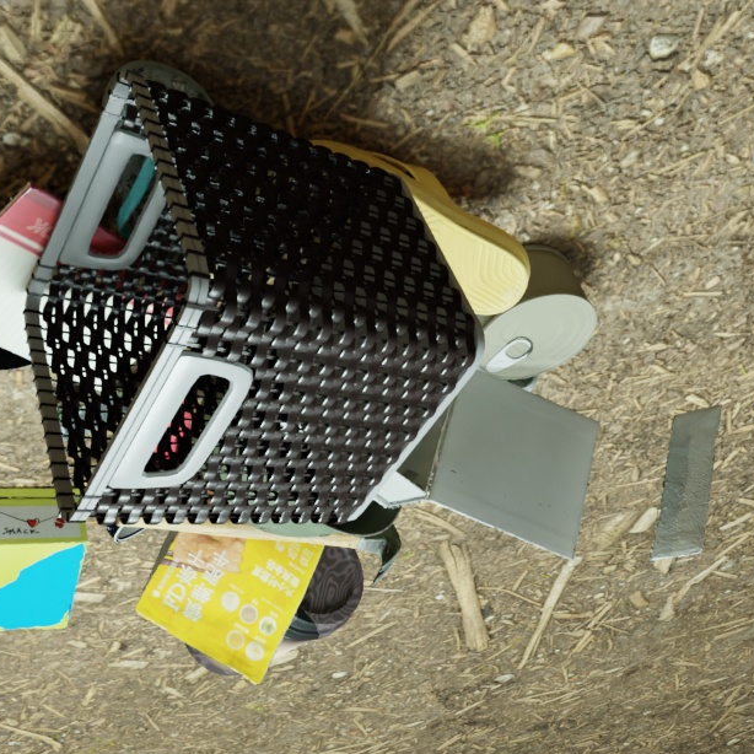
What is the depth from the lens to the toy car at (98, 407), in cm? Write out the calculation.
Opposite edges: (56, 390), (138, 390)
Actual size across the line of sight ≈ 8.5 cm
Size in the image = 138 - 56 = 82 px
Focal length ≈ 1130 px
Depth = focal length × actual size / size in the image = 1130 × 8.5 / 82 = 117.1 cm
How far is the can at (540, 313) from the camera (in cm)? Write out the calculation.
Opposite edges: (562, 255), (498, 377)
Actual size across the line of sight ≈ 14.3 cm
Size in the image = √((562 - 498)² + (377 - 255)²) = 138 px
Depth = focal length × actual size / size in the image = 1130 × 14.3 / 138 = 117.1 cm
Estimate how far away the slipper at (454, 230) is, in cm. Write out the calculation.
Opposite edges: (327, 140), (494, 316)
Actual size across the line of sight ≈ 21.6 cm
Size in the image = √((494 - 327)² + (316 - 140)²) = 243 px
Depth = focal length × actual size / size in the image = 1130 × 21.6 / 243 = 100.4 cm
